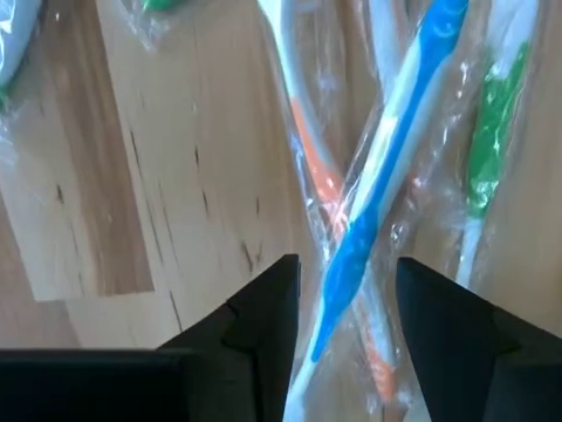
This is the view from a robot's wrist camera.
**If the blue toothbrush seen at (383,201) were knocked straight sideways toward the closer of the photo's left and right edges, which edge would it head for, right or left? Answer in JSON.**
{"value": "right"}

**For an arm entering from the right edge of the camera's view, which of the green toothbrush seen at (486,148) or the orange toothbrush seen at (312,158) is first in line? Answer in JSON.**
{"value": "the green toothbrush"}

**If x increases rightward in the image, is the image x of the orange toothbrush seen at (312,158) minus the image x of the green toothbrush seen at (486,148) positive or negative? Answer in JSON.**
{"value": "negative"}

